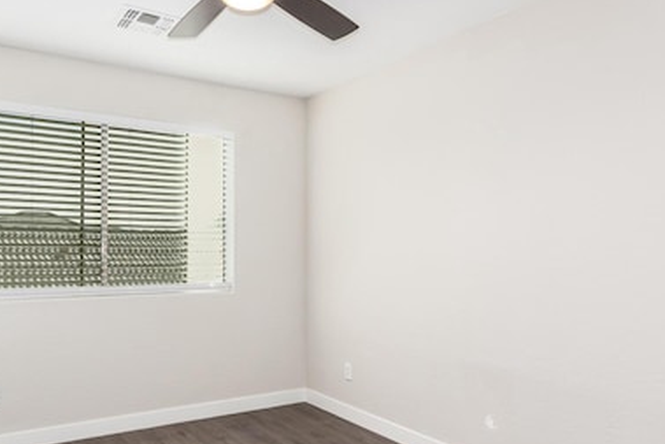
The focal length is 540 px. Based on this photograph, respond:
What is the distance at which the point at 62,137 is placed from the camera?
355cm

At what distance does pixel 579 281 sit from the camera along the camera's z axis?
2788 millimetres

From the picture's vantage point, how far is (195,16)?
7.73ft

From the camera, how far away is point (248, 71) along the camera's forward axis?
154 inches

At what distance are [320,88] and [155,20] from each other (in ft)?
5.44

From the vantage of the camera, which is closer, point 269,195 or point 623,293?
point 623,293

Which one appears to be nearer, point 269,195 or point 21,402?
point 21,402

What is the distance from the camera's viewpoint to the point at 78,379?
3451mm

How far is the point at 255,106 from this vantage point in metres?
4.43

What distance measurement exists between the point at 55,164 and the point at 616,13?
3298 mm

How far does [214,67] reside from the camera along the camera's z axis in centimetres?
382

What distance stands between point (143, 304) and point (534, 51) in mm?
2913

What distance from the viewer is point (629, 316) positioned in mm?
2599

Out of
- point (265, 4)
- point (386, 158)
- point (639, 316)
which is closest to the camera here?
point (265, 4)

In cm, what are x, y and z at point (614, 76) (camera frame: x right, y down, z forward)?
(127, -66, 271)

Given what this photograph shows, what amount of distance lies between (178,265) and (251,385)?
3.74 feet

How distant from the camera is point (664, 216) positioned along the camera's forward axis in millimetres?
2514

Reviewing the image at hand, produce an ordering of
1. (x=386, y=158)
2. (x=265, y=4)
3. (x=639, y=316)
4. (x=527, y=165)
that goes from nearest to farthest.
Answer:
1. (x=265, y=4)
2. (x=639, y=316)
3. (x=527, y=165)
4. (x=386, y=158)

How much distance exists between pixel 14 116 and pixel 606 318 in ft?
11.8

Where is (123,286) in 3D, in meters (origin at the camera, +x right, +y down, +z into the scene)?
(-1.50, 0.47, 3.74)

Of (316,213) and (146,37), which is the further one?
(316,213)

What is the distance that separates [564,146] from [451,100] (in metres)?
0.80

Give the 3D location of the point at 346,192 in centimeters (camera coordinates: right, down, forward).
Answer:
(9, -22, 427)
